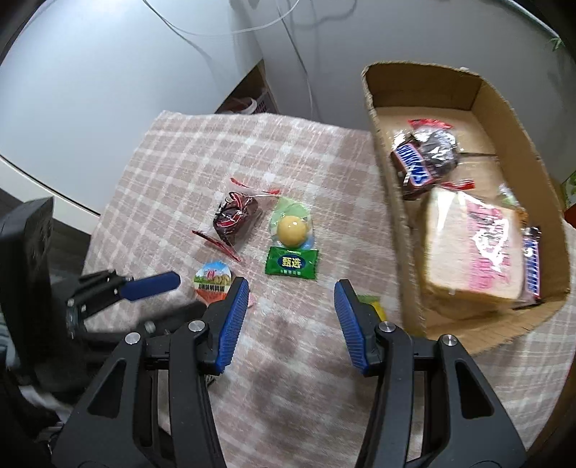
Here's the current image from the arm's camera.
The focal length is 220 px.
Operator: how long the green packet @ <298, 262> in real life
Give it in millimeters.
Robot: About 43mm.
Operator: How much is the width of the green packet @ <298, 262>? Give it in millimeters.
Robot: About 22mm.
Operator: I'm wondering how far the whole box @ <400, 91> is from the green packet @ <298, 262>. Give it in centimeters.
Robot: About 22.1cm.
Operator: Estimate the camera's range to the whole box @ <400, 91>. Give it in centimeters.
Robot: About 19.7cm.
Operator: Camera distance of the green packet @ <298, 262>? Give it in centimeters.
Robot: About 18.3cm.
